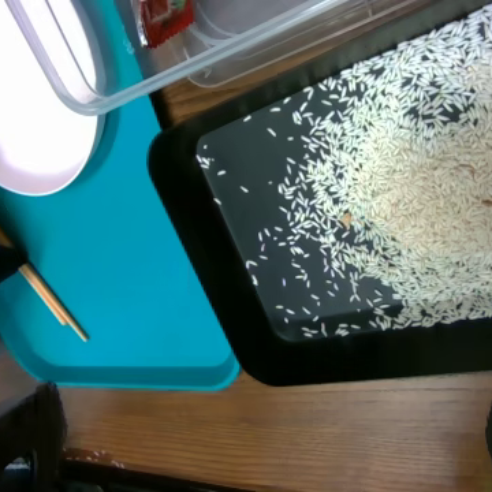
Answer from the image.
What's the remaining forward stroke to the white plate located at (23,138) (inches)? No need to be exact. 11 inches
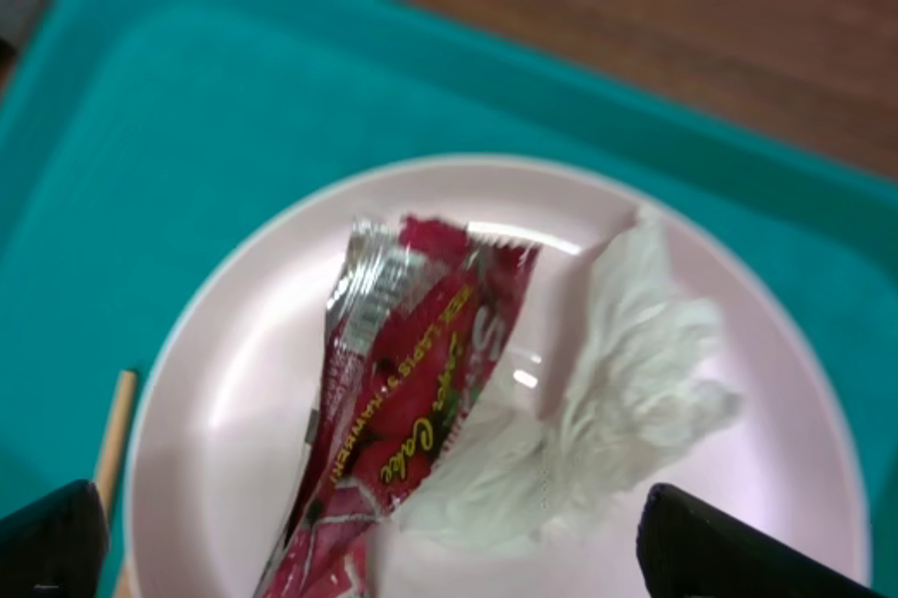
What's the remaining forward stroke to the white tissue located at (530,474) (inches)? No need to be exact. 2 inches
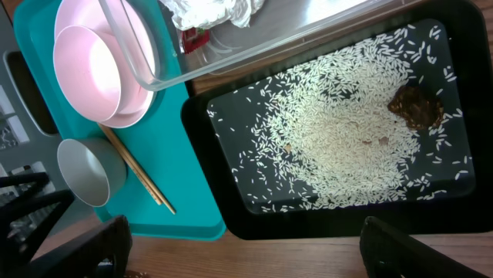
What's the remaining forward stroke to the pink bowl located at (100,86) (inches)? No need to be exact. 12 inches
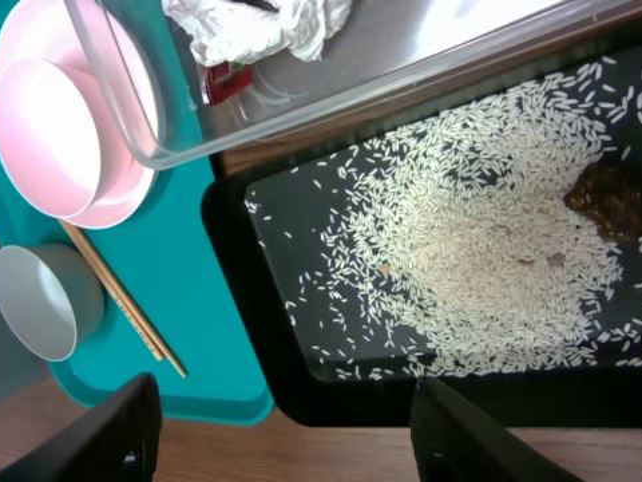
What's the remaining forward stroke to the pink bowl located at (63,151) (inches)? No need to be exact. 12 inches
